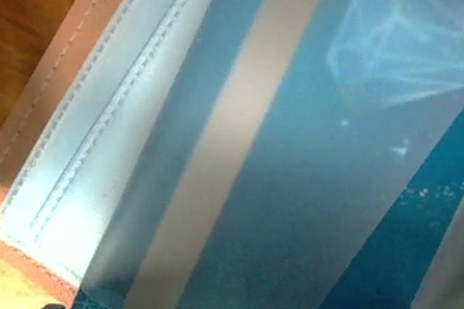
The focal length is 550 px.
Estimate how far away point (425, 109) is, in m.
0.094
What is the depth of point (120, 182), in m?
0.099
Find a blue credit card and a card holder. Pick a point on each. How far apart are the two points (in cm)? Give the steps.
Blue credit card: at (344, 234), depth ≈ 9.4 cm
Card holder: at (84, 67), depth ≈ 10.4 cm
Gap in the image plane ≈ 5.6 cm
Depth gap = 10.4 - 9.4 = 1.0 cm
Straight-line distance = √(gap in the image plane² + depth gap²) = √(5.6² + 1.0²) = 5.7 cm
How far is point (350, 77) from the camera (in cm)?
9.5
